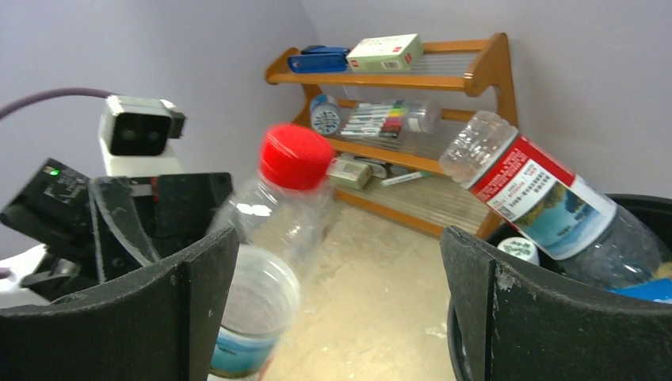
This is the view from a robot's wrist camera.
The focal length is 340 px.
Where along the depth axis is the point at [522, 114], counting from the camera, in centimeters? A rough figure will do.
55
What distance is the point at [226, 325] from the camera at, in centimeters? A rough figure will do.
17
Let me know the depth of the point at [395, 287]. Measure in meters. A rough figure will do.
0.63
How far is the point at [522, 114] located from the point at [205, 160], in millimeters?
654
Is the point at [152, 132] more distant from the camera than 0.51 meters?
No.
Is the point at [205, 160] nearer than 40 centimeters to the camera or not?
No.
